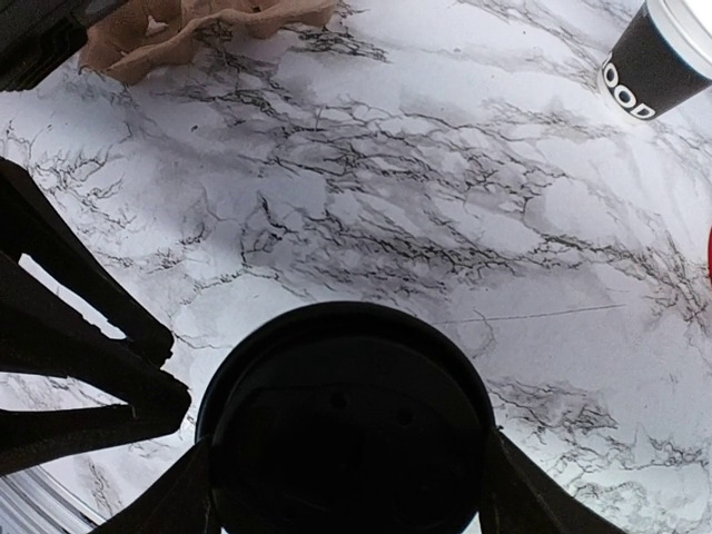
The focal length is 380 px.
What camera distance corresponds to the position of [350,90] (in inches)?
9.61

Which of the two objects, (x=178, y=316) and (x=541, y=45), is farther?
(x=541, y=45)

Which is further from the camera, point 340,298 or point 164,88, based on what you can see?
point 164,88

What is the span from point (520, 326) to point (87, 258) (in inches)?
8.84

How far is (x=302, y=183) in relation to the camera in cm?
23.2

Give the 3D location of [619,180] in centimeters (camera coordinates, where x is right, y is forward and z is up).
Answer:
(20.8, 23.8, 6.3)

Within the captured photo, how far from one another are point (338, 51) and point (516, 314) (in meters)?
0.218

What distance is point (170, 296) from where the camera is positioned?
21.9 cm

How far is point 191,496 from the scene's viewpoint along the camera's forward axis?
0.236ft

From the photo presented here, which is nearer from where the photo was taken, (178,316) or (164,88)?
(178,316)

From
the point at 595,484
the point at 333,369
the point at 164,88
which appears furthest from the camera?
the point at 164,88

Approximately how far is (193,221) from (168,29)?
17.2cm

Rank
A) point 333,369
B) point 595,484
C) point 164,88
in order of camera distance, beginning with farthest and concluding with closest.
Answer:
point 164,88, point 595,484, point 333,369

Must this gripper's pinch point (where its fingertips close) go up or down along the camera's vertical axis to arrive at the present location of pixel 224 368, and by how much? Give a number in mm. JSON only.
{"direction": "up", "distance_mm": 23}

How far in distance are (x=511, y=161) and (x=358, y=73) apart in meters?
0.121

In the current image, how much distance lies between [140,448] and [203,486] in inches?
6.66

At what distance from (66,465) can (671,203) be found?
20.04 inches

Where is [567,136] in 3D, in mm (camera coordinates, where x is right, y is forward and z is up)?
(164, 243, 95)

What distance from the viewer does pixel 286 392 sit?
0.094 m

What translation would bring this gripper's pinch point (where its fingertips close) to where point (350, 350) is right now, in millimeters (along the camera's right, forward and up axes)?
(0, 3, 29)

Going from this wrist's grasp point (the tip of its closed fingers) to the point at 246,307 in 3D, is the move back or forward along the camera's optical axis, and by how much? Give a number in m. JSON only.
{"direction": "forward", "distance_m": 0.125}

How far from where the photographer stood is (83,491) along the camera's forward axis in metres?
0.194

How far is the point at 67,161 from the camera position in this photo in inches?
9.22

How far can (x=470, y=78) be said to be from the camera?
0.248 m

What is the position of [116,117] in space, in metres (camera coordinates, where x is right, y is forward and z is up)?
(-0.174, 0.240, 0.111)

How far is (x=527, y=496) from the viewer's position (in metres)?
0.064

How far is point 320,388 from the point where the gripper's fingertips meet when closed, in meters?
0.022
